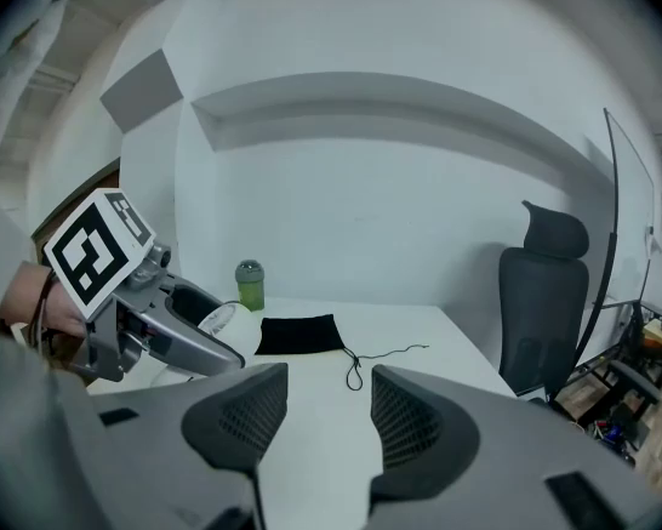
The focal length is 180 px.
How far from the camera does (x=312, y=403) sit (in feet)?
0.78

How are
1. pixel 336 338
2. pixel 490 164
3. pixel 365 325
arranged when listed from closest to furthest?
pixel 336 338 < pixel 365 325 < pixel 490 164

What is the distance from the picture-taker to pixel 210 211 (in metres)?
0.63

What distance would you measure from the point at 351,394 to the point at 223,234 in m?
0.70

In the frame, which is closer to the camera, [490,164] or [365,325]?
[365,325]

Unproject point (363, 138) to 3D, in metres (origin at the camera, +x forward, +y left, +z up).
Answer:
(0.563, -0.109, 0.437)

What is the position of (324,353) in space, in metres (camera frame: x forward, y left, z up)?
(0.359, 0.014, -0.187)

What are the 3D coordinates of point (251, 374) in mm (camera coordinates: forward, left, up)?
(86, 44, -59)

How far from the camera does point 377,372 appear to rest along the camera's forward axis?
94mm

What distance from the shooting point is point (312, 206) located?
0.63 metres

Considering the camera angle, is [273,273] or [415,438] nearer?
[415,438]

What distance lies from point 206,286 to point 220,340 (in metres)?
0.61

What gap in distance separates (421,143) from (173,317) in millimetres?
781

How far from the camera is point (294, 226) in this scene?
64.6 cm

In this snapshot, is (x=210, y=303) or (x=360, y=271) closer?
(x=210, y=303)

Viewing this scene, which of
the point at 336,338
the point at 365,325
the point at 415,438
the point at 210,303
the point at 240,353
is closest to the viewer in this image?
the point at 415,438

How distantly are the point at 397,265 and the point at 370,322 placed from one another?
262 millimetres

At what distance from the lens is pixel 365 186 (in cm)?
59.9

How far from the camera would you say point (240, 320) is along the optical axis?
160 mm

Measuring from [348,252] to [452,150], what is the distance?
1.807 feet

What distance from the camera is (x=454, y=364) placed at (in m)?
0.31

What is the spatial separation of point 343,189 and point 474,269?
0.61m

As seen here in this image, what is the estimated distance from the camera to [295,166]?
60.0 cm
